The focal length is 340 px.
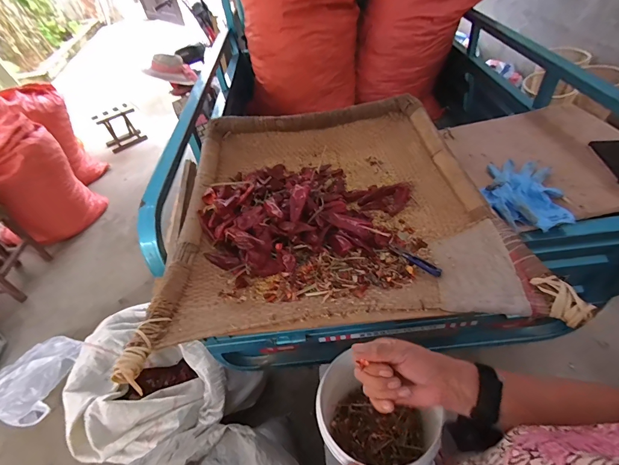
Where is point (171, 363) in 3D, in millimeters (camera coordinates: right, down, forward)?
(-543, 517, 1325)

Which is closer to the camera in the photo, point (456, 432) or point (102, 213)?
point (456, 432)

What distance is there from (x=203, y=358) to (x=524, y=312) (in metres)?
1.046

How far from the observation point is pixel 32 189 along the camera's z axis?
6.137ft

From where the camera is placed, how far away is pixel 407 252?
66.6 cm

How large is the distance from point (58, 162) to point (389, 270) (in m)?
2.157

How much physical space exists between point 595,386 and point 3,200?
2.455m

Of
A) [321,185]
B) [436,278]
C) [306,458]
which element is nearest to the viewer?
[436,278]

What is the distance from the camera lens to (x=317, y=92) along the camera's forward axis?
1.556 metres

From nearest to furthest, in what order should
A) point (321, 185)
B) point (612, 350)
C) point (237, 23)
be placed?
point (321, 185) < point (612, 350) < point (237, 23)

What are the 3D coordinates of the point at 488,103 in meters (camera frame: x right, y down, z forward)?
(0.745, -0.539, 1.401)

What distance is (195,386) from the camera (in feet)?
3.953

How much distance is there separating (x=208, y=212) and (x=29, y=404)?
142.0 centimetres

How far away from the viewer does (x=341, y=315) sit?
548 mm

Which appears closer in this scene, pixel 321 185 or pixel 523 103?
pixel 321 185

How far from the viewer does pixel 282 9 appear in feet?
4.358

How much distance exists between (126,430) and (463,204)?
1217mm

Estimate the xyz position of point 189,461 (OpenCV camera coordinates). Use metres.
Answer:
(-0.240, 0.458, 0.672)

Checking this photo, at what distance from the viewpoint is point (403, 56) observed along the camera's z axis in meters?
1.523

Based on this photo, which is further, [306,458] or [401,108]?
[306,458]

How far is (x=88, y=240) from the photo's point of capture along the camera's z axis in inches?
86.11

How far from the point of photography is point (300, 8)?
1.335 m

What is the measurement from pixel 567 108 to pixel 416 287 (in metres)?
0.936
